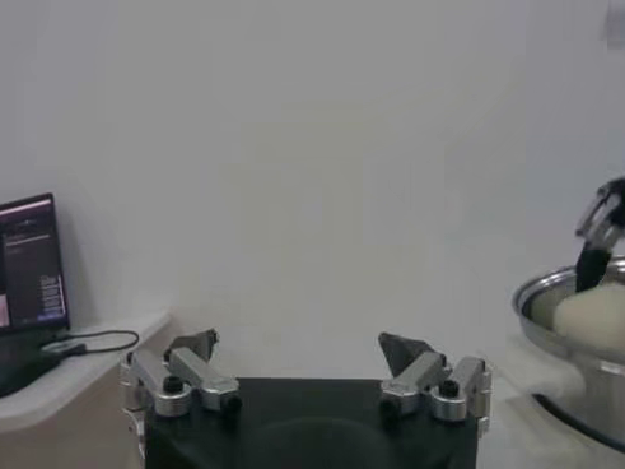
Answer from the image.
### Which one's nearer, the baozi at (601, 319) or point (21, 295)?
That would be the baozi at (601, 319).

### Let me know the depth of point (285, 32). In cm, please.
I'd estimate 68.6cm.

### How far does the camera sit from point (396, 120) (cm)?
That's 68.2cm.

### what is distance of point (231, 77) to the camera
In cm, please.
Its depth is about 69.9cm.

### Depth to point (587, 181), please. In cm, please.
It's about 66.3cm away.

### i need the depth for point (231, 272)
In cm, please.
Looks like 72.4cm.

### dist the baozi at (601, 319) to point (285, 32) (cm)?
It comes to 59.0cm.

